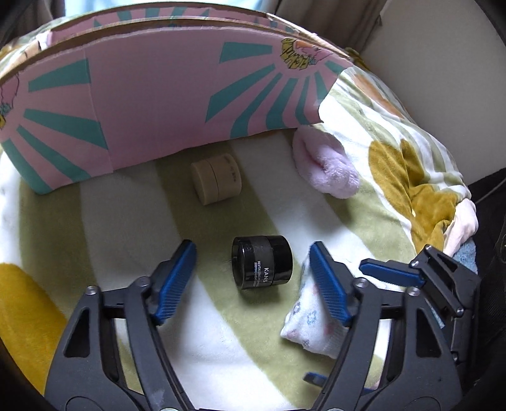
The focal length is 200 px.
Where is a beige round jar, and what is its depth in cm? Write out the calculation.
Position in the image: (217, 181)
Edges: (210, 157), (223, 200)
Size in the image = sqrt((223 - 210)**2 + (200 - 157)**2) = 45 px
Actual size ~ 3.2 cm
Distance = focal length * actual size / size in the image = 200 * 3.2 / 45 = 14.2 cm
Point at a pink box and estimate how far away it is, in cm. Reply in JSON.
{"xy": [158, 104], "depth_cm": 10.2}
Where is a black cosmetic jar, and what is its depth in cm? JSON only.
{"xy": [262, 262], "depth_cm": 10.8}
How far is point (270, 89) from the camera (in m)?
0.15
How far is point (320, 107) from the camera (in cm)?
25.6
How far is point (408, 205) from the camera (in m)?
0.23
